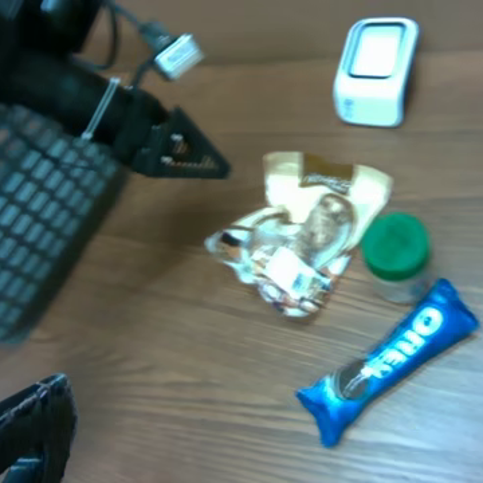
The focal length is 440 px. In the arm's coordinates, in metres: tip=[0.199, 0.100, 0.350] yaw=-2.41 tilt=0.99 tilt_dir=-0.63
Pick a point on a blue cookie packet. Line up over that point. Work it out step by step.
Blue cookie packet: at (440, 322)
Going straight down, the gripper lands at: (404, 469)
Offset right in the picture ~ 0.052 m
Offset up in the picture ~ 0.122 m
Picture right, in the arm's axes = (cos(yaw), sin(yaw)) = (cos(-2.41), sin(-2.41)) = (-0.744, -0.668)
Picture up, in the arm's axes = (-sin(yaw), cos(yaw)) = (0.668, -0.744)
Move = offset right * picture right + offset up * picture up = 0.052 * (-0.744, -0.668) + 0.122 * (0.668, -0.744) = (0.043, -0.126) m
New position = tip + move = (0.199, 0.100) + (0.043, -0.126) = (0.242, -0.026) m
Length of the move = sqrt(0.043**2 + (-0.126)**2) = 0.133 m
Lined up before moving (within 0.02 m)? 0.133 >= 0.02, so no
